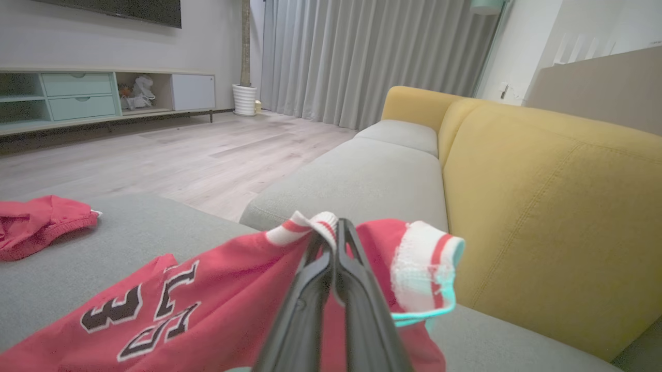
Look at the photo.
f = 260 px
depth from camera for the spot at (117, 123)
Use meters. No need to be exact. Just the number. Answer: 2.29
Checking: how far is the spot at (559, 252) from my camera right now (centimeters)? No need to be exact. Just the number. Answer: 41
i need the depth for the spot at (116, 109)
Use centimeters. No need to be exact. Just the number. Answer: 189
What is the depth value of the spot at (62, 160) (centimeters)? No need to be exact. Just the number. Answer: 149
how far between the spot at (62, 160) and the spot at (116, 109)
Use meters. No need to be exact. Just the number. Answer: 0.61
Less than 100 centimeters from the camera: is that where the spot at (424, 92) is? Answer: Nope
